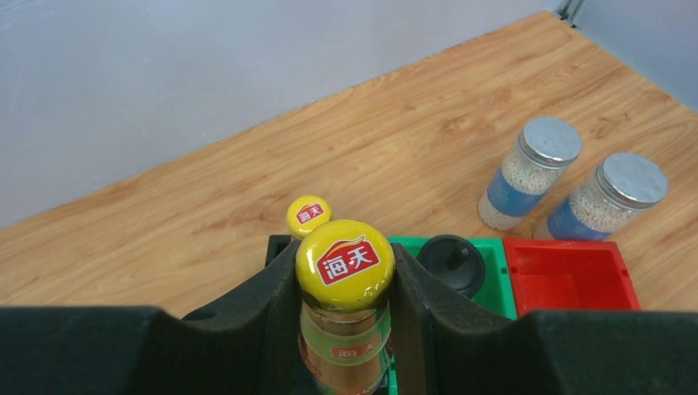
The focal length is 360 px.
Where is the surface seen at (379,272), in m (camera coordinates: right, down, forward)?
(0.009, 0.023, 0.111)

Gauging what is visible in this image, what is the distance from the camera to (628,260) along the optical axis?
0.435 meters

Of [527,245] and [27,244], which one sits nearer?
[527,245]

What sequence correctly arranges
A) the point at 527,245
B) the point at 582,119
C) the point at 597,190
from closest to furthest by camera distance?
the point at 597,190 < the point at 527,245 < the point at 582,119

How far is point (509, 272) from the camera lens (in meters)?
0.349

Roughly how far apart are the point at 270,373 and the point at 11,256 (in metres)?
0.551

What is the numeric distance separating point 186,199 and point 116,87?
0.516ft

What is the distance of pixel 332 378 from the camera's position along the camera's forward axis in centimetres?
14.0

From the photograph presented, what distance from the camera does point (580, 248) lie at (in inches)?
14.30

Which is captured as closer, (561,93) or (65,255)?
(65,255)

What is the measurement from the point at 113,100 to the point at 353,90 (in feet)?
1.109

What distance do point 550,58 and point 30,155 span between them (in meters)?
0.791

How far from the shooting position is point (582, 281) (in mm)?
400

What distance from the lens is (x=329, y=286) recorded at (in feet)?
0.355

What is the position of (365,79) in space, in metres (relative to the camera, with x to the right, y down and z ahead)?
(0.029, -0.199, 0.602)

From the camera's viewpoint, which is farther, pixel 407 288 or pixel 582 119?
pixel 582 119

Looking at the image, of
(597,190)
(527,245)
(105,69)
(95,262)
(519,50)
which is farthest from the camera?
(519,50)

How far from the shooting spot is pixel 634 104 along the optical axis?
57.4 cm

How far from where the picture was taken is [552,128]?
1.150 feet

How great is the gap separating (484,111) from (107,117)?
52.5 centimetres

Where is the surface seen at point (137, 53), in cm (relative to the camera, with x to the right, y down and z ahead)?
(-23.0, -15.7, 39.0)

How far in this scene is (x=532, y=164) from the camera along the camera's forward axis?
1.151 feet

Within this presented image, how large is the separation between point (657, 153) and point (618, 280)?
0.985ft
